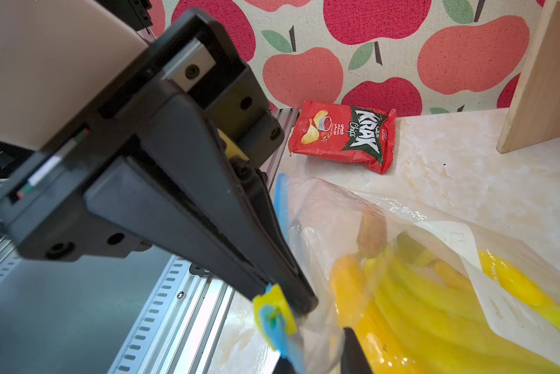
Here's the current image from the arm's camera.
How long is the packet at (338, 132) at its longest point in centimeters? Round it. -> 19
